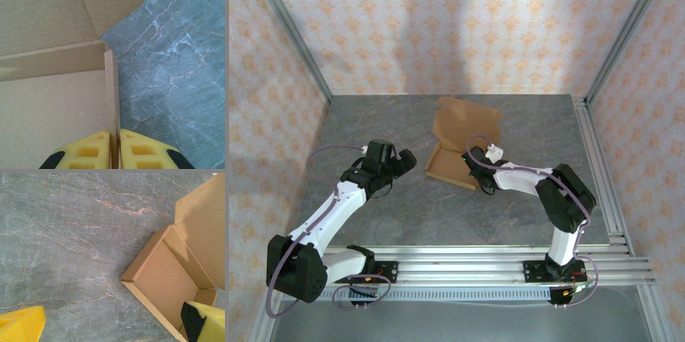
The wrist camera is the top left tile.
1. Work out how far the paper box at (53, 105) is from the camera's viewpoint.
138 mm
2. Say whether the paper box at (53, 105) is left of the gripper.
yes
